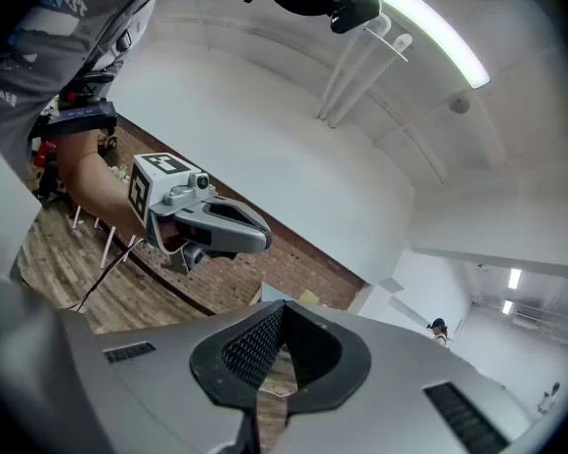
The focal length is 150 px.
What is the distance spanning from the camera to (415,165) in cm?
157.2

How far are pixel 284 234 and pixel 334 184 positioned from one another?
0.825 meters

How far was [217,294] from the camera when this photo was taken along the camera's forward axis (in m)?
1.544

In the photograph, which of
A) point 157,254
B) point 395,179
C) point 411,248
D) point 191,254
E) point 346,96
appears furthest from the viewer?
point 395,179

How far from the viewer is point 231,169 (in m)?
1.445

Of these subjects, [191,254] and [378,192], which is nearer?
[191,254]

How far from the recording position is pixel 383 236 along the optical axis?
174.2 centimetres

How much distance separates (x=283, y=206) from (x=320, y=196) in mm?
437

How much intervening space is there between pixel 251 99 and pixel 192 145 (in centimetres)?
90.9

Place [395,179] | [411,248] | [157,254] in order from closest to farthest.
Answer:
[157,254] < [411,248] < [395,179]

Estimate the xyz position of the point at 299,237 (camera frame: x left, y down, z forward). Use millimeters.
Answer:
(-182, 120, 1709)

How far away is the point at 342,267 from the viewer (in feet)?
5.928

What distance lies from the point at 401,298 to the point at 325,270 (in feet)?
4.636

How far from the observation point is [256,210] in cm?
162.4

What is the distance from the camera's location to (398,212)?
1787 mm

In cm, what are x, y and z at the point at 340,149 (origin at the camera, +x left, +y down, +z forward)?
(-69.9, -95.9, 163.3)

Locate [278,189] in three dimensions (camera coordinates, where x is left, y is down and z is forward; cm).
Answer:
(6.2, -39.7, 152.3)

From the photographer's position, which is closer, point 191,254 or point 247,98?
point 191,254

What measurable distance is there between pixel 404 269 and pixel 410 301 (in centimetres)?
87.8

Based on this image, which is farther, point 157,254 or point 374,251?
point 374,251

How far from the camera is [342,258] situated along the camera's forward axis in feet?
5.419

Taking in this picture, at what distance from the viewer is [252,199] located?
4.876ft

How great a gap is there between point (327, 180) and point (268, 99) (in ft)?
4.115
